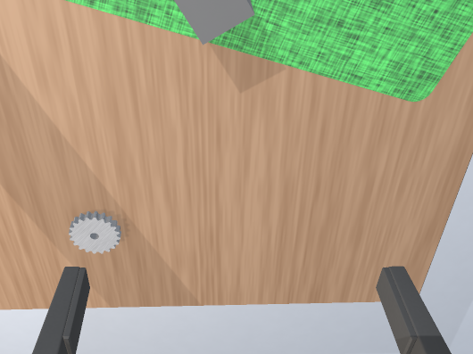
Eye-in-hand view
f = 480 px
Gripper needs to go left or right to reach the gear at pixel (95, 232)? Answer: Left.
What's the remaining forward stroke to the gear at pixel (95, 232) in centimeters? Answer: About 25.1 centimeters.
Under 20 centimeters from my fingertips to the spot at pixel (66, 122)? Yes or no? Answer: No.
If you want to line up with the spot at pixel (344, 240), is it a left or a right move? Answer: Right.
